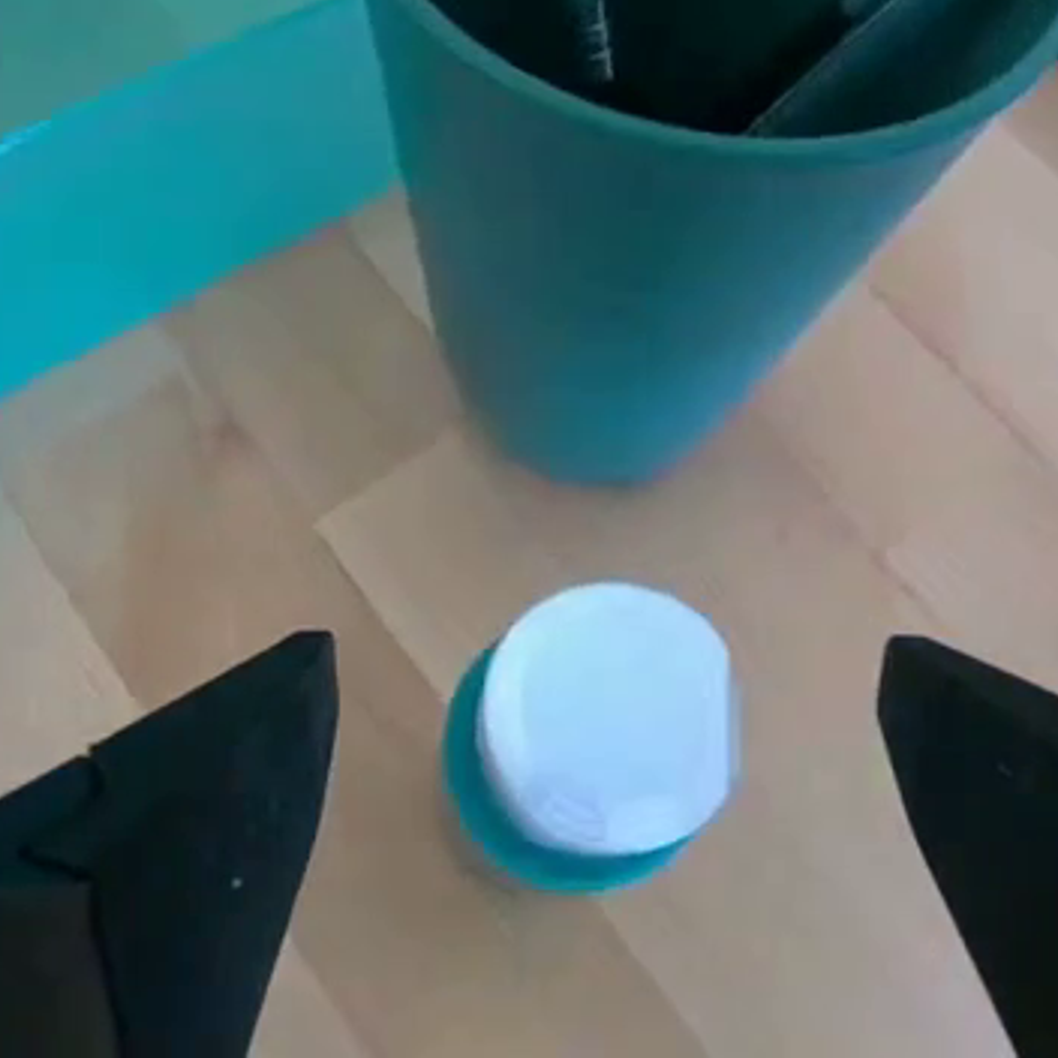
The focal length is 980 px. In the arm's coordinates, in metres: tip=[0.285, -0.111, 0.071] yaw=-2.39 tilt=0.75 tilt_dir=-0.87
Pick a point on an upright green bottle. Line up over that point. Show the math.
Upright green bottle: at (599, 731)
Spot straight below the gripper: (622, 675)
Offset right in the image ~ -0.003 m
Offset up in the image ~ -0.008 m
Image right, in the arm's axes = (cos(yaw), sin(yaw)) = (cos(-2.39), sin(-2.39)) = (-0.731, -0.683)
Image up, in the arm's axes = (-sin(yaw), cos(yaw)) = (0.683, -0.731)
Move = offset right * image right + offset up * image up = -0.003 * (-0.731, -0.683) + (-0.008) * (0.683, -0.731) = (-0.003, 0.008) m
New position = tip + move = (0.285, -0.111) + (-0.003, 0.008) = (0.282, -0.103) m
Distance to move = sqrt((-0.003)**2 + 0.008**2) = 0.009 m
Lined up to begin with (within 0.02 m)? 0.009 < 0.02, so yes
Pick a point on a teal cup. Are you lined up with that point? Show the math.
Teal cup: at (713, 187)
Spot straight below the gripper: (622, 675)
Offset right in the image ~ 0.007 m
Offset up in the image ~ 0.044 m
Image right, in the arm's axes = (cos(yaw), sin(yaw)) = (cos(-2.39), sin(-2.39)) = (-0.731, -0.683)
Image up, in the arm's axes = (-sin(yaw), cos(yaw)) = (0.683, -0.731)
Move = offset right * image right + offset up * image up = 0.007 * (-0.731, -0.683) + 0.044 * (0.683, -0.731) = (0.025, -0.037) m
New position = tip + move = (0.285, -0.111) + (0.025, -0.037) = (0.310, -0.148) m
Distance to move = sqrt(0.025**2 + (-0.037)**2) = 0.045 m
Lined up (within 0.02 m)? 0.045 >= 0.02, so no
